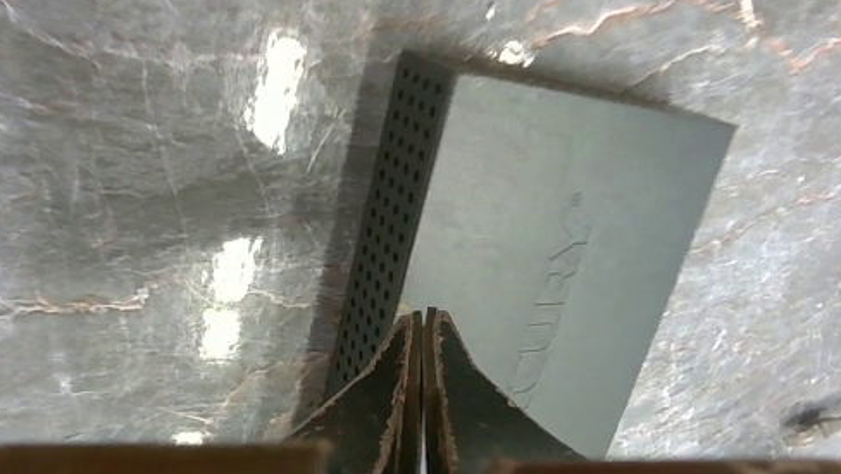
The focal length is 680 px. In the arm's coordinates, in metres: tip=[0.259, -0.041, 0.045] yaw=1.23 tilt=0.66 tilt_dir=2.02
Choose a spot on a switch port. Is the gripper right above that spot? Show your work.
Switch port: at (388, 211)
Going straight down, the gripper lands at: (387, 294)
Gap right in the image ≈ 0.004 m
Gap up in the image ≈ 0.018 m
Image right, in the arm's axes = (cos(yaw), sin(yaw)) = (cos(1.23), sin(1.23)) = (0.334, 0.942)
Image up, in the arm's axes = (-sin(yaw), cos(yaw)) = (-0.942, 0.334)
Move = gap right × image right + gap up × image up = 0.004 × (0.334, 0.942) + 0.018 × (-0.942, 0.334) = (-0.016, 0.010) m
Target = tip + move = (0.259, -0.041) + (-0.016, 0.010) = (0.243, -0.031) m
Length of the move = √((-0.016)² + 0.010²) = 0.019 m
Lined up (within 0.02 m)? 0.019 < 0.02, so yes
